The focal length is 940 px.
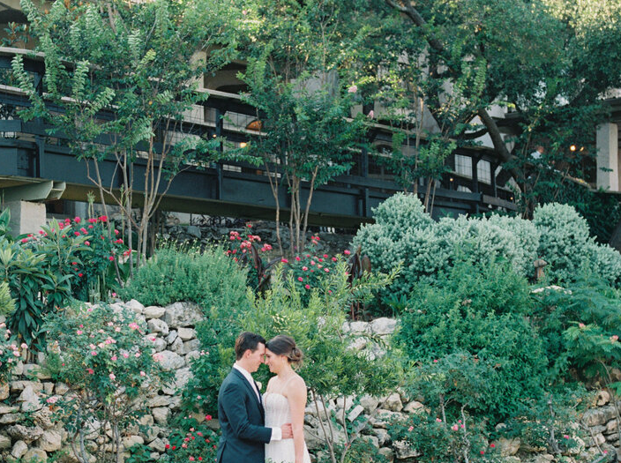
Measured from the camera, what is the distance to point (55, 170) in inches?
541

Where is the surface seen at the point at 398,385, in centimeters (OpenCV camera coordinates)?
(93, 164, 994)

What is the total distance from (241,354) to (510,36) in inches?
530

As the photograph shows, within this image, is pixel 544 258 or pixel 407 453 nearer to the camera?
pixel 407 453

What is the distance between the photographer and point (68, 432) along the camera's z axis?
9340mm

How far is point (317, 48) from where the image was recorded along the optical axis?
625 inches

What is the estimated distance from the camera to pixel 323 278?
12.0 metres

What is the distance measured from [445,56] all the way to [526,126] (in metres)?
2.94

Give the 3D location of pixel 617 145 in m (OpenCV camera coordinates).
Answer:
(8.02, -2.25, 24.95)

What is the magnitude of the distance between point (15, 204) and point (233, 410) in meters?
8.81

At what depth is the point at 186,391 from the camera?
979 cm

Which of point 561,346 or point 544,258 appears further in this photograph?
point 544,258

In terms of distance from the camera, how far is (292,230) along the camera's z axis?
51.1 ft

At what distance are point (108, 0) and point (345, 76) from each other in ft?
14.1

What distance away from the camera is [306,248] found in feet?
50.9

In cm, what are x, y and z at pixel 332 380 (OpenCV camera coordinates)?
(21, 145, 905)

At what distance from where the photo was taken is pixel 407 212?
559 inches

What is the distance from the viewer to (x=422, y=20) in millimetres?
18902

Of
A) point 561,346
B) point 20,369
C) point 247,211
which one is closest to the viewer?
point 20,369

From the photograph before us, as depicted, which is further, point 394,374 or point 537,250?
point 537,250

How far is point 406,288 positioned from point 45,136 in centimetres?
572

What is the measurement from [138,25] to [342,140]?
3.84 metres

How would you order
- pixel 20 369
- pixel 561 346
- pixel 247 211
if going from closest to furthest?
1. pixel 20 369
2. pixel 561 346
3. pixel 247 211
